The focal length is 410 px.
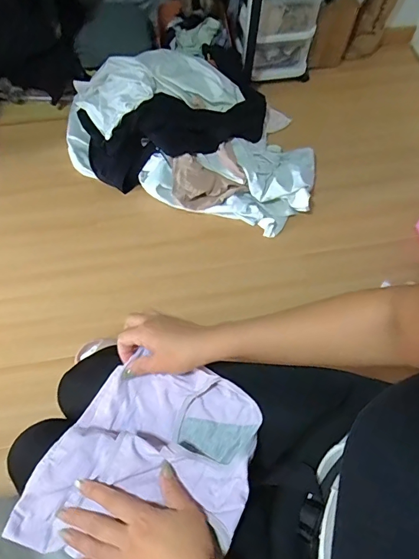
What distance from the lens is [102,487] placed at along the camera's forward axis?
446 millimetres

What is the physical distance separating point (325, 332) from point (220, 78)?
3.829 ft

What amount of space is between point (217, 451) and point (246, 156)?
0.992 meters

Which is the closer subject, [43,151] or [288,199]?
[288,199]

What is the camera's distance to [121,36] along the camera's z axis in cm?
149.9

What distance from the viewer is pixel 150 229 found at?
1.248 metres

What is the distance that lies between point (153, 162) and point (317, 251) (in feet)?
1.879

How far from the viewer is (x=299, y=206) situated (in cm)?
125.0

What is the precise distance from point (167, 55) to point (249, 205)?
1.866 ft

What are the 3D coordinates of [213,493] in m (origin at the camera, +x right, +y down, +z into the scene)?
(0.005, 0.236, 0.449)

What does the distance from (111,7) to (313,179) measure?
944 mm

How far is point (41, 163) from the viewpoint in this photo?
140.4cm

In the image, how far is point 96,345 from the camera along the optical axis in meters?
1.041

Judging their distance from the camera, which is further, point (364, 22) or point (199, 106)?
point (364, 22)

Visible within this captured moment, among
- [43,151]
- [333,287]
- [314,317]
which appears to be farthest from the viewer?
[43,151]

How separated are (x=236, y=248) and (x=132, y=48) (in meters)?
0.895

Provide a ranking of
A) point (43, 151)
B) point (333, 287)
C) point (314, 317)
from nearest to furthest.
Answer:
point (314, 317)
point (333, 287)
point (43, 151)

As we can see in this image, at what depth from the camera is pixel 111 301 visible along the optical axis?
1.188 metres

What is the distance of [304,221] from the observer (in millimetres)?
1282

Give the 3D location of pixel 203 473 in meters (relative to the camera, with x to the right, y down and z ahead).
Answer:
(-0.007, 0.225, 0.472)

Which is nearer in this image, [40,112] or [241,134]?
[241,134]

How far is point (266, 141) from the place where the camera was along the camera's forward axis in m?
1.442

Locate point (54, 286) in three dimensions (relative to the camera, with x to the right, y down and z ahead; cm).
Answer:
(-45.4, 2.1, 118.9)
